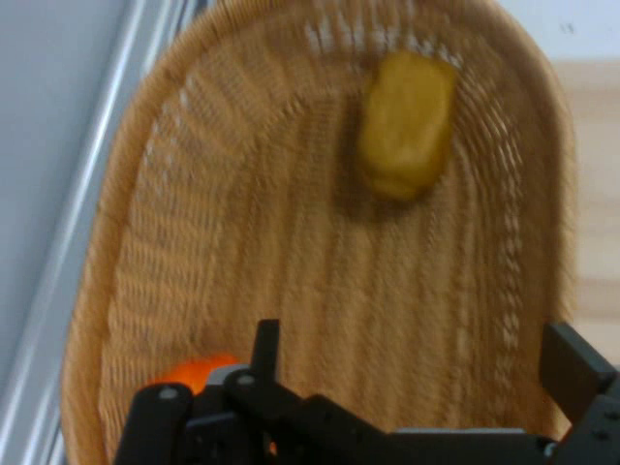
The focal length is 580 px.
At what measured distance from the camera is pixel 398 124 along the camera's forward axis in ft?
1.10

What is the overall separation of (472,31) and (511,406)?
0.21m

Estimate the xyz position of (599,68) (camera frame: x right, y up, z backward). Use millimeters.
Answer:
(183, 104, -376)

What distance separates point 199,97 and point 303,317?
162 millimetres

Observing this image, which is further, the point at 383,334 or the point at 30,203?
the point at 30,203

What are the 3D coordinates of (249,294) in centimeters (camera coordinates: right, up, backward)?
(-4.0, -4.1, -38.5)

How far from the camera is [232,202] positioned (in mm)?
407

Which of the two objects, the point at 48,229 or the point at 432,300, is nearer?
the point at 432,300

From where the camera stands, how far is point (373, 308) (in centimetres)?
36.1

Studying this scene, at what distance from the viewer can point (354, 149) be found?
1.300 ft

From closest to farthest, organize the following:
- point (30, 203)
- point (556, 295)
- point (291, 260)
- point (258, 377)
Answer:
point (258, 377) → point (556, 295) → point (291, 260) → point (30, 203)

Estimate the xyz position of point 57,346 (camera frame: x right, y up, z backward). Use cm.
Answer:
(-17.6, -8.0, -41.1)

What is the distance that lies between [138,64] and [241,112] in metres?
0.12

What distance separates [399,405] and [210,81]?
0.24 m

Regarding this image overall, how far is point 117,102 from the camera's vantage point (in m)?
0.46

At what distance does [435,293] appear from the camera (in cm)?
35.3

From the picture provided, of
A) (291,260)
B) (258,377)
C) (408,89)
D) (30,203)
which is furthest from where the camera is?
(30,203)

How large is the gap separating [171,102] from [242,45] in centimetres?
6.0

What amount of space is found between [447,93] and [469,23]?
0.04 meters

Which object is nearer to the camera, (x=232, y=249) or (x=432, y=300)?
(x=432, y=300)

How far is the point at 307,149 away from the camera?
405mm

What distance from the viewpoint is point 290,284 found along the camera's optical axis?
1.245 ft

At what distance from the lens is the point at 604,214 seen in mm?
350
